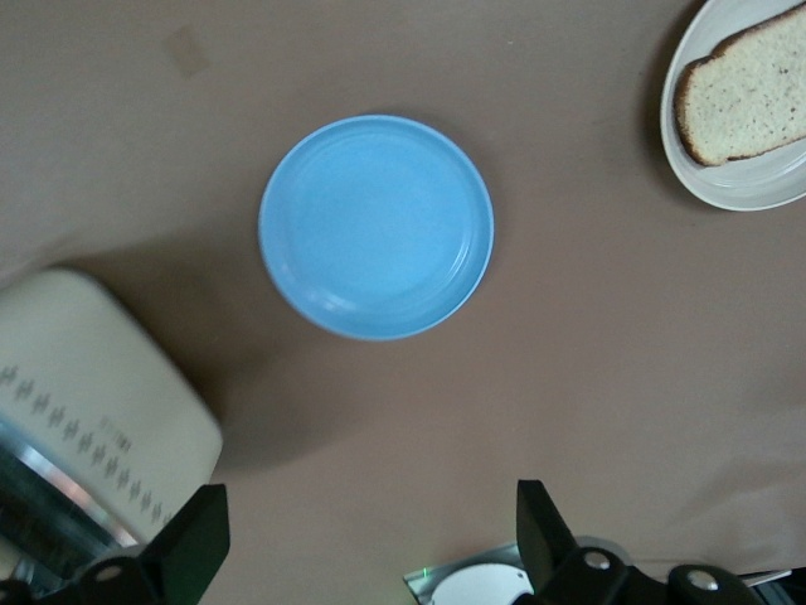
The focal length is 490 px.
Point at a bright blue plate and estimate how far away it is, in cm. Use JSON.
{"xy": [375, 227], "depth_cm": 43.3}
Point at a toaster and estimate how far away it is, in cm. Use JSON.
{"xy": [88, 403], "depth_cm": 36.0}
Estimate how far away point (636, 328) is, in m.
0.506
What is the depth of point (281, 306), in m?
0.470
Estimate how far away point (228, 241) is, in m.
0.438
